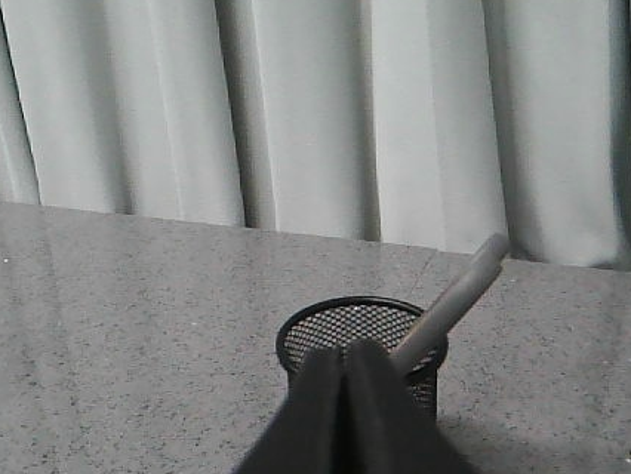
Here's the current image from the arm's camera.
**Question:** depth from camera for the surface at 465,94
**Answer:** about 65.2 centimeters

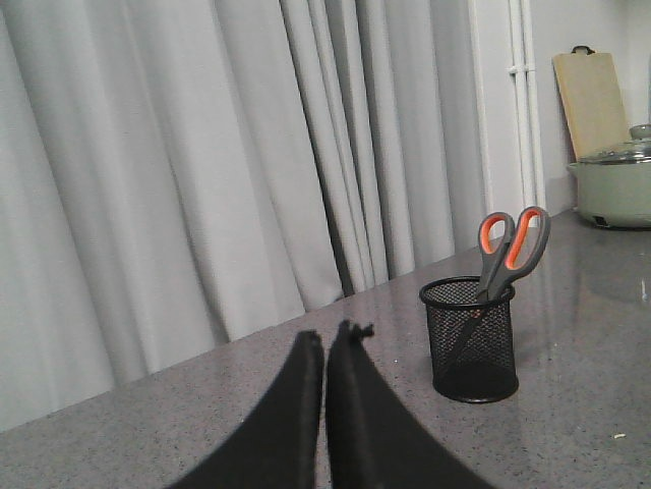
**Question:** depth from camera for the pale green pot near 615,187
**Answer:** about 96.9 centimeters

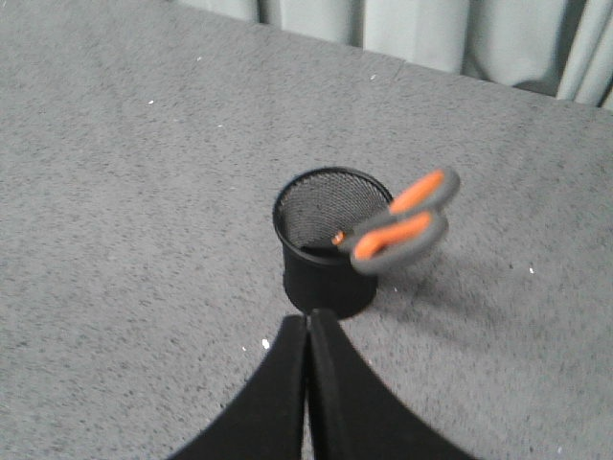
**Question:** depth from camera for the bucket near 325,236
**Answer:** about 36.9 centimeters

